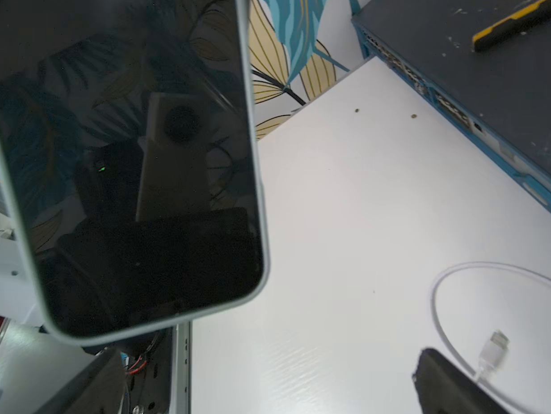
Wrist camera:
Range to point 39,45?
a: 7.6 centimeters
b: 12.2 centimeters
c: 4.8 centimeters
d: 3.0 centimeters
Answer:
a
Point 270,343 further away than point 431,380?
a: Yes
b: No
Answer:
a
I need the actual distance from point 484,53 to point 39,45, not the on-screen one.
a: 36.8 centimeters
b: 75.7 centimeters
Answer:
a
Guess how far point 484,53 is from the lens.
a: 43.3 centimeters
b: 30.0 centimeters
c: 90.3 centimeters
d: 62.5 centimeters
Answer:
b
Which is further off, point 0,407 or point 515,91?
a: point 515,91
b: point 0,407
Answer:
b
